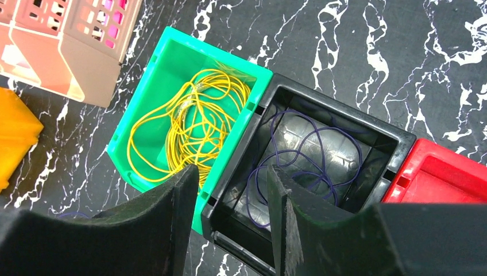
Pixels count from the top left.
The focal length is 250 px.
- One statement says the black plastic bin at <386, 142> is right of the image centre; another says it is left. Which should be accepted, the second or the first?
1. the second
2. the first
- 2. the first
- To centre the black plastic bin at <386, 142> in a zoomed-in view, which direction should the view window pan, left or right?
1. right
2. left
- 1. right
